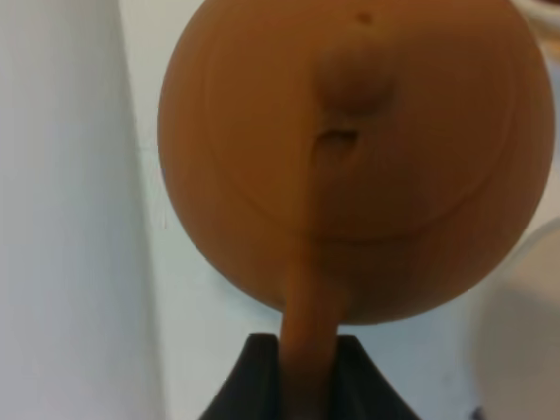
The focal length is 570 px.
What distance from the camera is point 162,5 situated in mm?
313

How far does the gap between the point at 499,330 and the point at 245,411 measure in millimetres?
164

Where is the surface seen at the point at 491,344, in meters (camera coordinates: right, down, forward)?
(0.080, 0.051, 0.219)

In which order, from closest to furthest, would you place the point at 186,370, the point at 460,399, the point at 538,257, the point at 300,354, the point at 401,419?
the point at 401,419 → the point at 300,354 → the point at 538,257 → the point at 460,399 → the point at 186,370

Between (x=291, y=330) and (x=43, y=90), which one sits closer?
(x=291, y=330)

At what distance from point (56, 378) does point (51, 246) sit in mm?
86

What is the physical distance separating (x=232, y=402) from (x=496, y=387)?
0.170 m

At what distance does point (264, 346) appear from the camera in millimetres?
99

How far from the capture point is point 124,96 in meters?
0.341

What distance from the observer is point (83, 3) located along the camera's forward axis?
349 millimetres

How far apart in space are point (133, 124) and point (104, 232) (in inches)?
2.75

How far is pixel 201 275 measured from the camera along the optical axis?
12.59 inches

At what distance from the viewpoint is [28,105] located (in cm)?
35.2

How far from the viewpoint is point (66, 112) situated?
35.3cm

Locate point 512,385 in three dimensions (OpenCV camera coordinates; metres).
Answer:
(0.086, 0.065, 0.216)

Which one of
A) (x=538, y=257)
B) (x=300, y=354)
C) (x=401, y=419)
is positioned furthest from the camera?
(x=538, y=257)

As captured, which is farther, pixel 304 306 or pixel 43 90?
pixel 43 90

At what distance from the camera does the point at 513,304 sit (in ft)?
0.695

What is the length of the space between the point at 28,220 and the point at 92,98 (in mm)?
85

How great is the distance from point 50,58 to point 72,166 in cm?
6.5

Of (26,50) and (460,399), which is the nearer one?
(460,399)

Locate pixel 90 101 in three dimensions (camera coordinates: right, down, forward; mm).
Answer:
(-114, -65, 350)

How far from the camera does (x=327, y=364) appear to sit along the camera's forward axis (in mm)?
97
